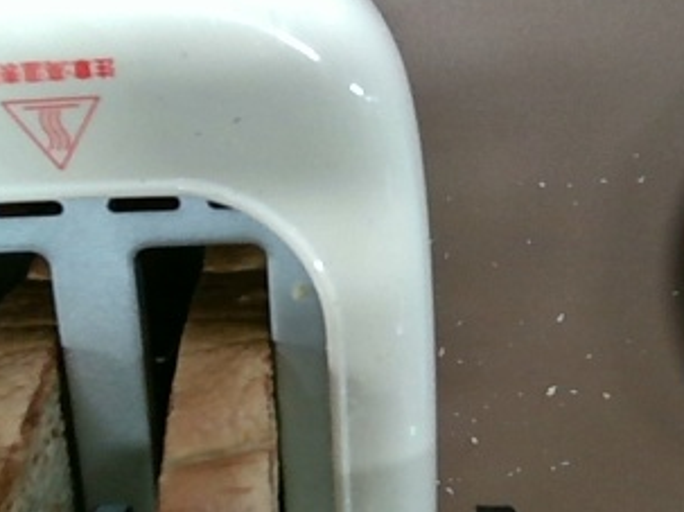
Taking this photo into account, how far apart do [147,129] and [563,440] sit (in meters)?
0.253

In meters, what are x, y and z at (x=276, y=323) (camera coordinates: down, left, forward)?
(0.013, 0.013, 0.170)

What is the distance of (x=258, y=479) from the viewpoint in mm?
142

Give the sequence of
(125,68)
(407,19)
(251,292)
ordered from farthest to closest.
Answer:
(407,19), (251,292), (125,68)

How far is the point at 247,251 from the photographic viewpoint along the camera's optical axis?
18.5 cm

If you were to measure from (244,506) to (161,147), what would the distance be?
0.064 meters

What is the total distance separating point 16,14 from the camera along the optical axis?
15.0 centimetres

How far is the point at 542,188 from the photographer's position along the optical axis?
0.325m

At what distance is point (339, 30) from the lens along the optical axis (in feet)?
0.516

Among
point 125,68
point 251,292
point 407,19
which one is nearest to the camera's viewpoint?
point 125,68

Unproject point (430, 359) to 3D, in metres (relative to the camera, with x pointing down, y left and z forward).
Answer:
(0.021, -0.018, 0.182)

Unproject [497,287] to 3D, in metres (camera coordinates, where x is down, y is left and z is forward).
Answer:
(0.012, -0.060, 0.336)

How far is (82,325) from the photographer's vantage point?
0.172m

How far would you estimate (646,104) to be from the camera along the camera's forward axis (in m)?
0.316

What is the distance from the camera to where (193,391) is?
0.158m

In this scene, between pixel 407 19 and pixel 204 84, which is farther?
pixel 407 19

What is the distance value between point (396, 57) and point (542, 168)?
0.543 ft

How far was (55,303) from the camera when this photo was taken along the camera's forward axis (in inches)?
6.73

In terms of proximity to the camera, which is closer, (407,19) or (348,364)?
(348,364)

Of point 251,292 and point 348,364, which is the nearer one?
point 348,364

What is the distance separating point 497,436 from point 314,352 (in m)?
0.202

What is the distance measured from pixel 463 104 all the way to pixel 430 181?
0.031 metres
